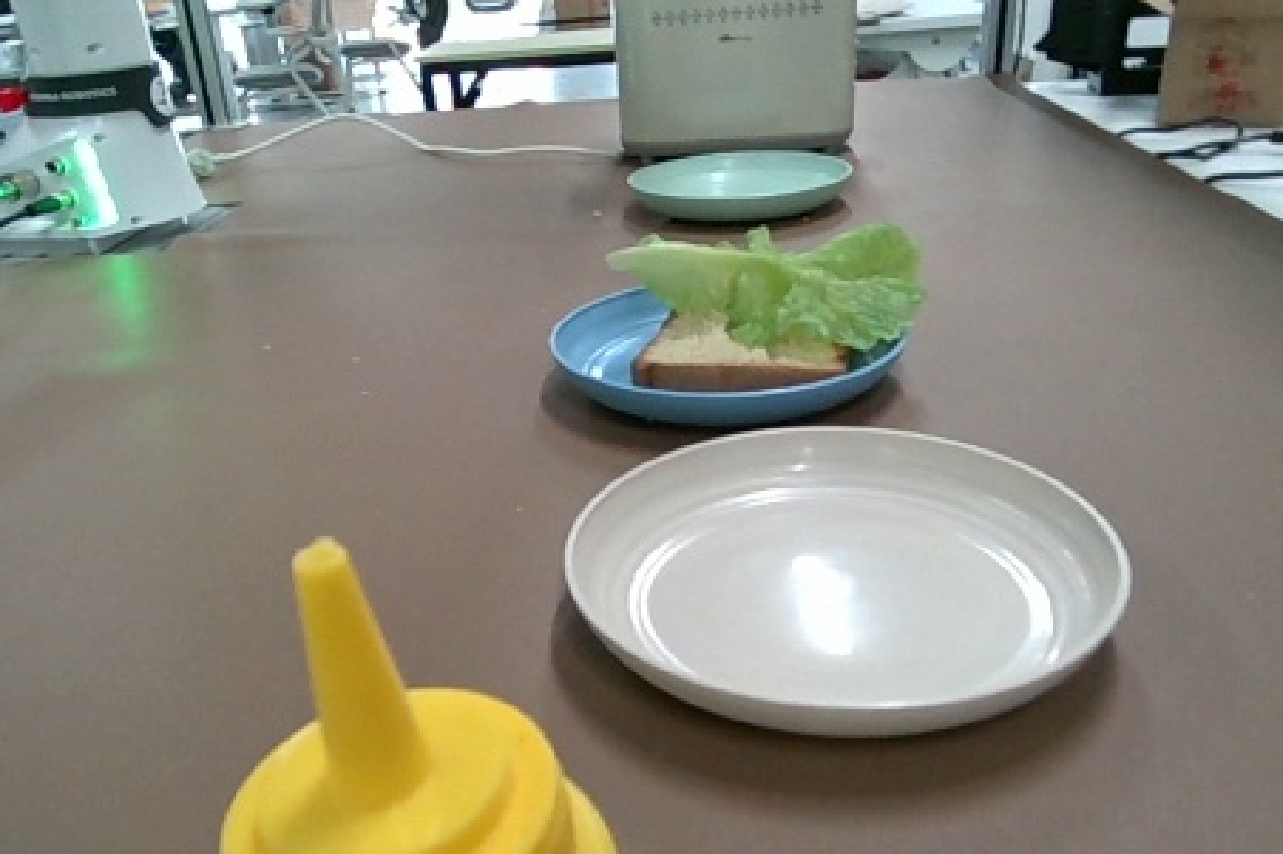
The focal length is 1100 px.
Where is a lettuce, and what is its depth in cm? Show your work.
Location: (850, 293)
Edges: (652, 292), (918, 285)
Size in pixels = sqrt((918 - 652)^2 + (292 - 285)^2) = 266 px
Physical size ≈ 14.5 cm
Depth = focal length * physical size / size in pixels = 1100 * 14.5 / 266 = 60.0 cm
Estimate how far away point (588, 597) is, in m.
0.393
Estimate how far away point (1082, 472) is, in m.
0.494
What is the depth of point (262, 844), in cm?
11.0
